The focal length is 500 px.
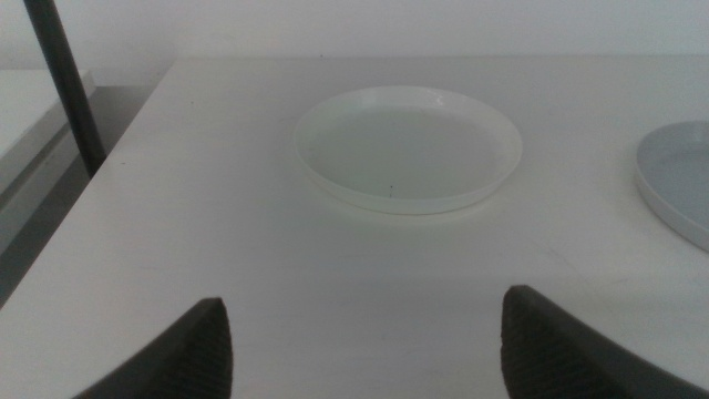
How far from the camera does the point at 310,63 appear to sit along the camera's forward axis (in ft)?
1.928

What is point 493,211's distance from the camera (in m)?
0.356

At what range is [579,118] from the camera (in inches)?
18.54

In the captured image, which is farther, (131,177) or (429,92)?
(429,92)

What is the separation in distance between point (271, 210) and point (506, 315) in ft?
0.869

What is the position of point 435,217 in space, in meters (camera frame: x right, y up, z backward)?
(0.053, -0.011, -0.351)

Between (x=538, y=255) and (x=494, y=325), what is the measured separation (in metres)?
0.068

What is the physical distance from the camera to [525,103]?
49.7 centimetres

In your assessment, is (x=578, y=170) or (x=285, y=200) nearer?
(x=285, y=200)

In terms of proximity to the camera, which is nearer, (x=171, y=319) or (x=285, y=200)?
(x=171, y=319)

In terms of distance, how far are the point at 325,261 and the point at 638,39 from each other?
48.6cm

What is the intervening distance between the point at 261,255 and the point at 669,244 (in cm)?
26.2

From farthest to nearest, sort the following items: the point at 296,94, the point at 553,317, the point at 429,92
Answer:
the point at 296,94
the point at 429,92
the point at 553,317

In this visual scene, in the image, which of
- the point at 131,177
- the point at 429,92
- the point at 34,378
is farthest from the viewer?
the point at 429,92

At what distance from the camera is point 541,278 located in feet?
0.989

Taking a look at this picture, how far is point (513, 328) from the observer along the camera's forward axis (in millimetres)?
109

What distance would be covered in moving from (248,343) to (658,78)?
20.41 inches

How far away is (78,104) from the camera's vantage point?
389 millimetres

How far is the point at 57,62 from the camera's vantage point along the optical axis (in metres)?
0.365

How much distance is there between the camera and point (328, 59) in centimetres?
60.0

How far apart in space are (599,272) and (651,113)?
0.820 ft

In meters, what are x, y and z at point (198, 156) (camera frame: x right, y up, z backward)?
(-0.135, 0.038, -0.419)

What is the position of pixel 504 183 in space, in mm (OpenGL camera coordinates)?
(111, 14, -384)
